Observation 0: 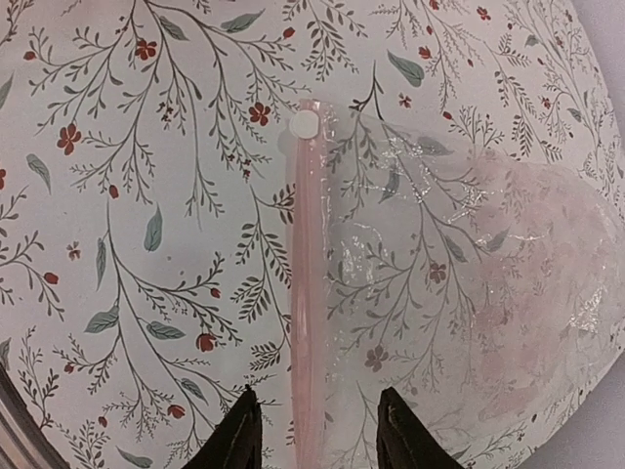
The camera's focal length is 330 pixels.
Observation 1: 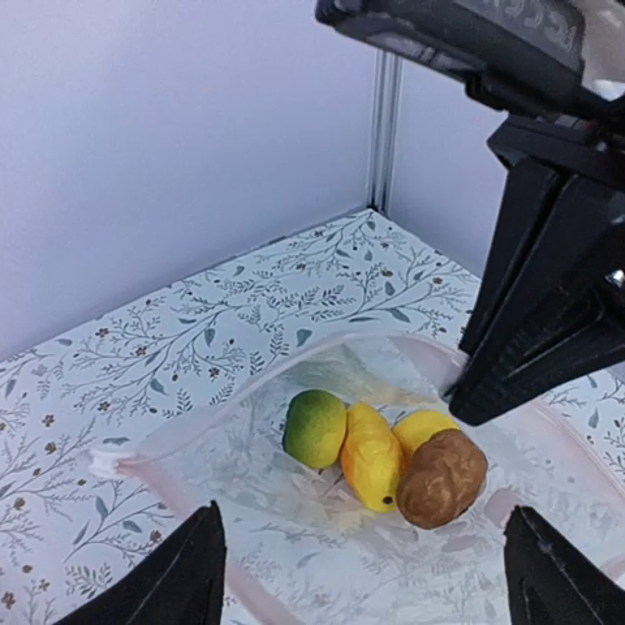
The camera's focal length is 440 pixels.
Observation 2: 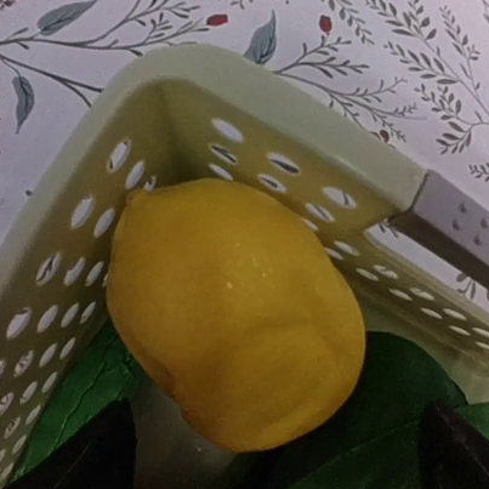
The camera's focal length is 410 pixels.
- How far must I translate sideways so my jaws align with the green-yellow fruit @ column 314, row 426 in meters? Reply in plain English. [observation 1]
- Something like 0.046 m left.
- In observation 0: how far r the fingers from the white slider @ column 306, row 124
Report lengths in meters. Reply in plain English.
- The white slider @ column 306, row 124 is 0.147 m away.
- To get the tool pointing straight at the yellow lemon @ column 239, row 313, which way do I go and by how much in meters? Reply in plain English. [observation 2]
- Approximately 0.008 m left and 0.032 m up.
